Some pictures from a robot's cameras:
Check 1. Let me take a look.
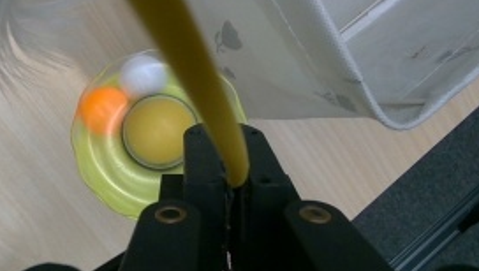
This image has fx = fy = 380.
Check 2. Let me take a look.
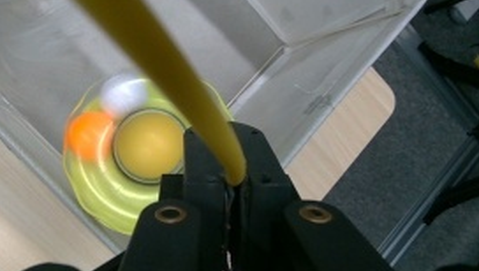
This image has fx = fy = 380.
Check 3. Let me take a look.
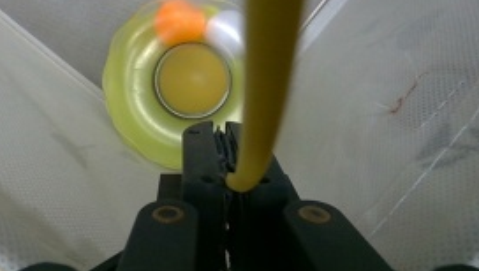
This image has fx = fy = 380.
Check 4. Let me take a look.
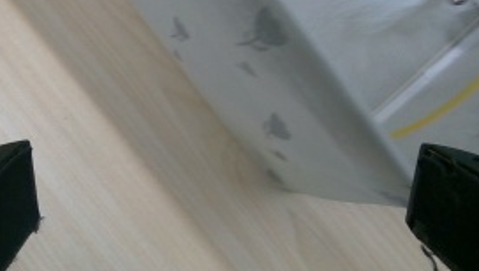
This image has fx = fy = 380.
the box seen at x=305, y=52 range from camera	0.161 metres.
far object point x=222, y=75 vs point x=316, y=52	Point x=222, y=75.
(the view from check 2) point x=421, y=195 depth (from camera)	1.337 metres.
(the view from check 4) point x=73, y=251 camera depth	0.313 metres.
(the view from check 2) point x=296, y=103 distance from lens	0.302 metres.
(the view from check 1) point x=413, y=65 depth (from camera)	0.234 metres.
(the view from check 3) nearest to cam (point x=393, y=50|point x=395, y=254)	Point x=395, y=254.
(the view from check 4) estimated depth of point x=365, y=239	0.368 metres.
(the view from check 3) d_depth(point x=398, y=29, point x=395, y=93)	0.030 metres.
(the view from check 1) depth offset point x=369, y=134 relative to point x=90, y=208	0.093 metres.
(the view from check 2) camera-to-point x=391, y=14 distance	0.298 metres.
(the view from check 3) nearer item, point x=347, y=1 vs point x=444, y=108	Point x=444, y=108.
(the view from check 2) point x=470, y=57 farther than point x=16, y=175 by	1.060 metres.
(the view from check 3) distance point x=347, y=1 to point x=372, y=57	0.100 metres.
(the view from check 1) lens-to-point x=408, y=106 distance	0.194 metres.
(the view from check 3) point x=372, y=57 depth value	0.165 metres.
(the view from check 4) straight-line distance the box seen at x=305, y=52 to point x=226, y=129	0.194 metres.
